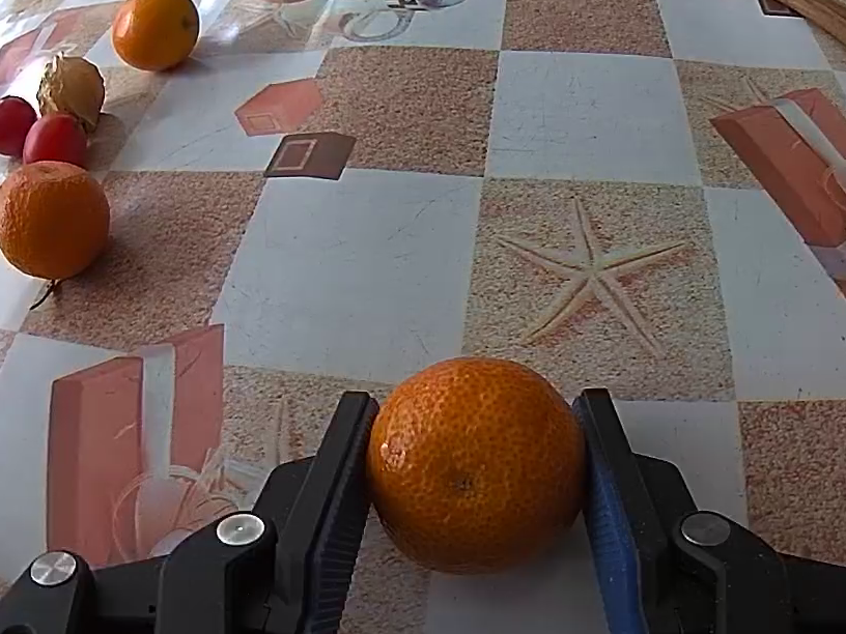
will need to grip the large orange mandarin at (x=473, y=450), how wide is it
Probably around 35mm.
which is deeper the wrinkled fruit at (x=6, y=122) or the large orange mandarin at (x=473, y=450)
That's the wrinkled fruit.
